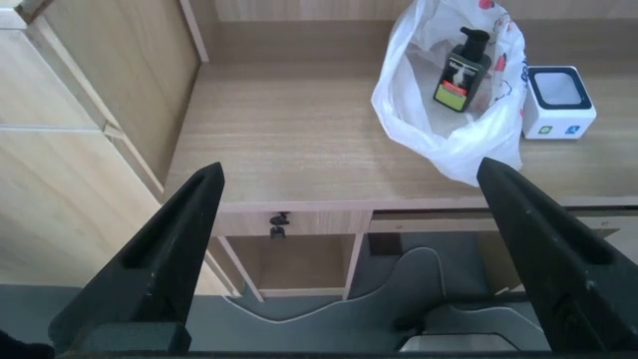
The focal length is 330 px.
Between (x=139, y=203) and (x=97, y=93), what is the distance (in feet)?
0.767

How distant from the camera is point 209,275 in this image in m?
0.905

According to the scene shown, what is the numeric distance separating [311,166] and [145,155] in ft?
0.815

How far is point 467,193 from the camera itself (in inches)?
19.18

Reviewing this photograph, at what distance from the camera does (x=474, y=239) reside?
122.2cm

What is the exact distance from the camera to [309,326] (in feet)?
3.438

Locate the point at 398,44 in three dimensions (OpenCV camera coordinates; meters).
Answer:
(0.131, -0.235, 0.544)

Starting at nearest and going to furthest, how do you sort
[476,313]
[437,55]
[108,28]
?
[108,28]
[437,55]
[476,313]

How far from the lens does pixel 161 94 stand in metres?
0.532

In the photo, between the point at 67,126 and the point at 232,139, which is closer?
the point at 67,126

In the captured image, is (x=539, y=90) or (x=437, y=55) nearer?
(x=539, y=90)

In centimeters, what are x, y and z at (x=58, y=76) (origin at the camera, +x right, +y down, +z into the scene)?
(-27.2, -11.5, 34.0)

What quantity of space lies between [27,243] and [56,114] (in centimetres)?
58.6

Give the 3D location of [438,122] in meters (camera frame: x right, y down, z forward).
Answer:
(0.206, -0.111, 0.570)

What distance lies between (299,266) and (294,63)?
0.633m

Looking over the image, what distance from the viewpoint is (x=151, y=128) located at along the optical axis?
19.71 inches

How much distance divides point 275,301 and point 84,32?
0.922m

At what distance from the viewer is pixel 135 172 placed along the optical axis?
48.1 centimetres

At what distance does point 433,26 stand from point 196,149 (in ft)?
1.559

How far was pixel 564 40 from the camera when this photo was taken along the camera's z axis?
715 mm

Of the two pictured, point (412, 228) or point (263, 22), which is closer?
point (412, 228)

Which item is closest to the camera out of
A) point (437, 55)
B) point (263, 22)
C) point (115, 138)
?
point (115, 138)

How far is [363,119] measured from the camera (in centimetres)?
57.3
